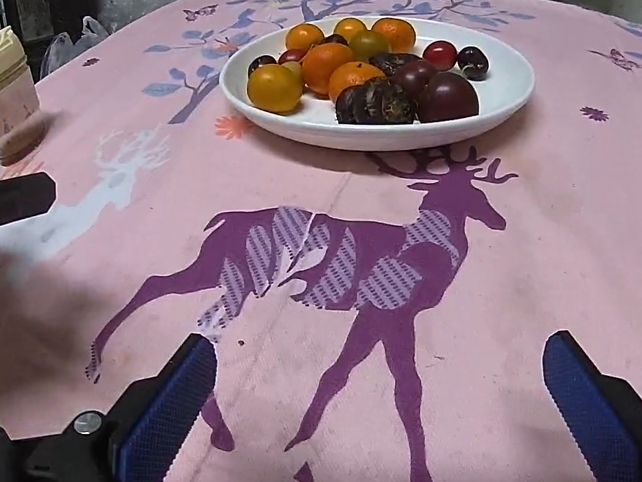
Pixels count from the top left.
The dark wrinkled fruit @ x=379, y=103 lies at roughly 234 mm from the camera.
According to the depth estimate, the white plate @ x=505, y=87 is 313 mm from the camera.
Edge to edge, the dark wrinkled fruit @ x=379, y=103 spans 36 mm.
